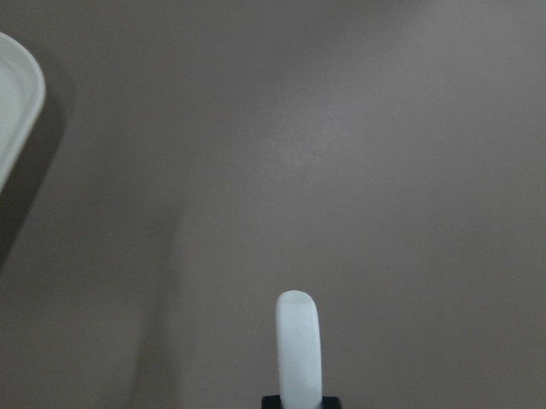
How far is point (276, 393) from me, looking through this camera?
About 24.3 centimetres from the camera.
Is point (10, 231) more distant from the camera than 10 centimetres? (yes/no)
Yes.
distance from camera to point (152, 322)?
22.2 centimetres.
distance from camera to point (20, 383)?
Maybe 19.1 centimetres.
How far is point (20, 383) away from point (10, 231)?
It comes to 7.5 centimetres.
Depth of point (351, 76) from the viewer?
33.0 centimetres, roughly.
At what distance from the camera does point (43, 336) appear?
The depth is 19.9 centimetres.
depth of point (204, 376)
Around 22.8 centimetres.
